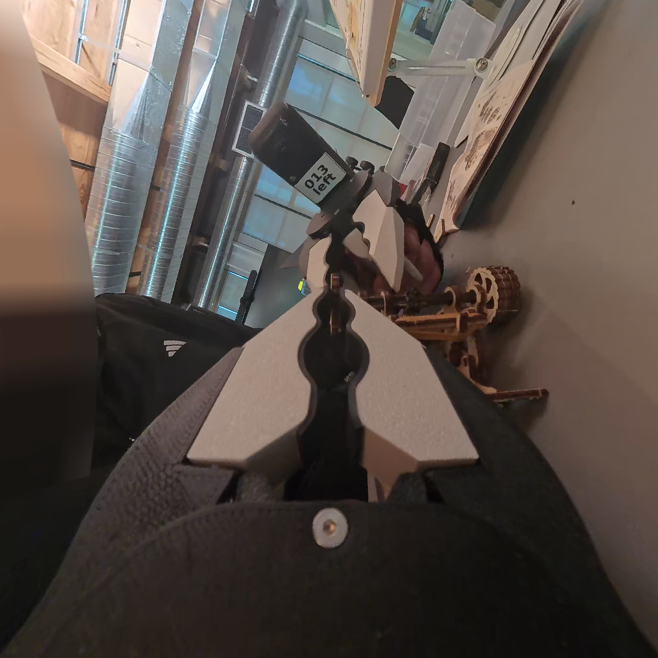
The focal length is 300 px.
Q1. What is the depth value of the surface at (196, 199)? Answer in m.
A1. The depth is 3.575 metres.

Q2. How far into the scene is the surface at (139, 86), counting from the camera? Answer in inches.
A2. 95.1 inches.

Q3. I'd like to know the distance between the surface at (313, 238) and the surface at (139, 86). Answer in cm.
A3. About 324.7 centimetres, straight-line.

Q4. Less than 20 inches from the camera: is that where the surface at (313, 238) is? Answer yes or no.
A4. Yes.

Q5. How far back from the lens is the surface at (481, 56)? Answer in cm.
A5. Estimated at 59.7 centimetres.

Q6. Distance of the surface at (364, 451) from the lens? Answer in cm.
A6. Depth: 7.3 centimetres.

